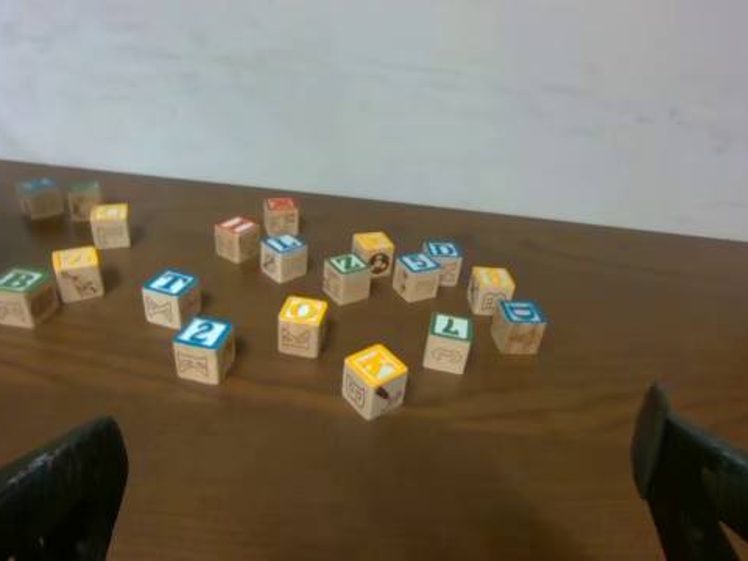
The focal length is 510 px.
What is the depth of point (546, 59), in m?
0.533
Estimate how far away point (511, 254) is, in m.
0.533
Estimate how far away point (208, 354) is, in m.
0.316
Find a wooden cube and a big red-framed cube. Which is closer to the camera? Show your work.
Wooden cube: pixel (374, 373), depth: about 31.0 cm
Big red-framed cube: pixel (236, 232), depth: about 44.7 cm
Depths: 31.0 < 44.7
Closer: wooden cube
